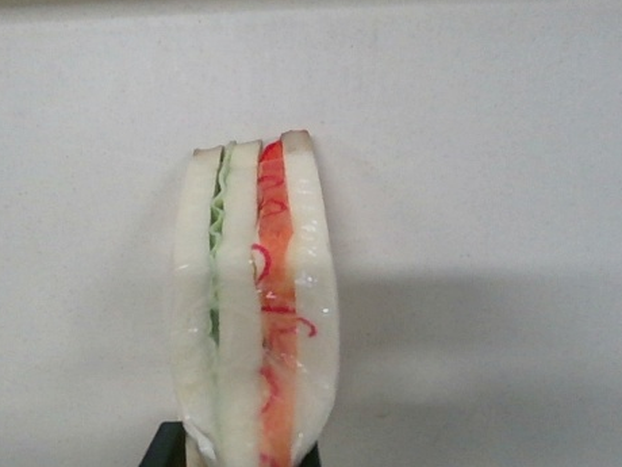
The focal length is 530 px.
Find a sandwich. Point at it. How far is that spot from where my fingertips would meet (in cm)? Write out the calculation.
Where the fingertips would meet: pixel (239, 450), depth: about 16.3 cm
Sandwich: pixel (254, 343), depth: about 14.4 cm
Forward = object depth - fingertip depth = 14.4 - 16.3 = -1.9 cm
Right of the fingertips: about 0.6 cm
Down from the fingertips: about -3.6 cm
Distance = sqrt(forward^2 + right^2 + down^2) = sqrt((-1.9)^2 + 0.6^2 + (-3.6)^2) = 4.1 cm
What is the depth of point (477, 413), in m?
0.224
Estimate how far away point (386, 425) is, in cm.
22.5
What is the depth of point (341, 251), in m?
0.213
